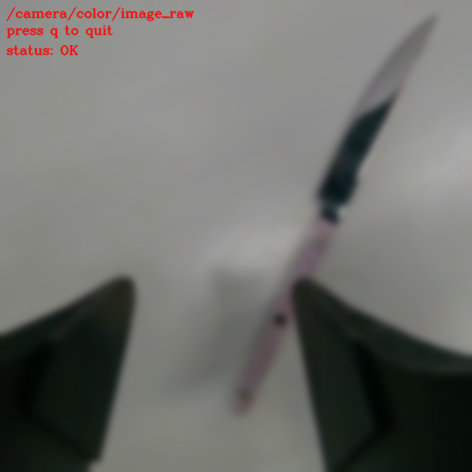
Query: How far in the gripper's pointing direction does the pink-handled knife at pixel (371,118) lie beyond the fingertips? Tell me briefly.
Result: 0.098 m or so.
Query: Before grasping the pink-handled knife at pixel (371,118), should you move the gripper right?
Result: yes
